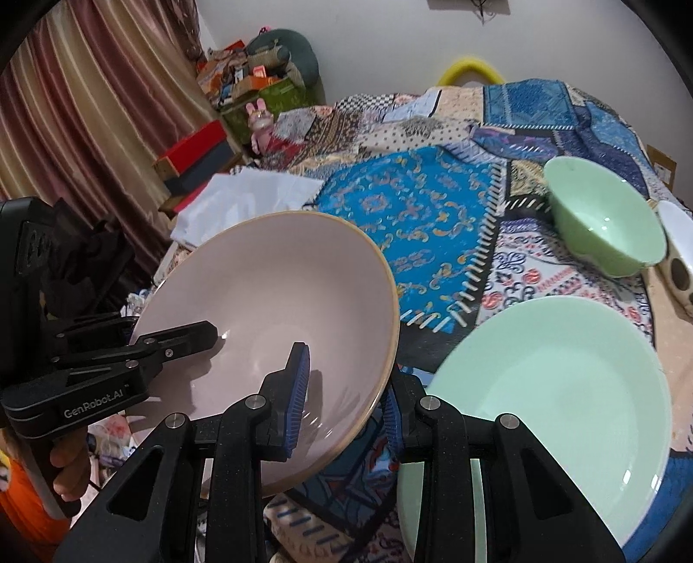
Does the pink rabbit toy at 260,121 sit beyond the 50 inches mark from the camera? No
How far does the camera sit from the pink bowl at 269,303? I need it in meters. 0.174 meters
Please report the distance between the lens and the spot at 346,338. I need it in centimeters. 13.5 centimeters
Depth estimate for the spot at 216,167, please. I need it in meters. 0.864 meters
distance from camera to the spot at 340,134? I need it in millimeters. 823 millimeters
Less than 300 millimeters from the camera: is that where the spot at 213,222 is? No
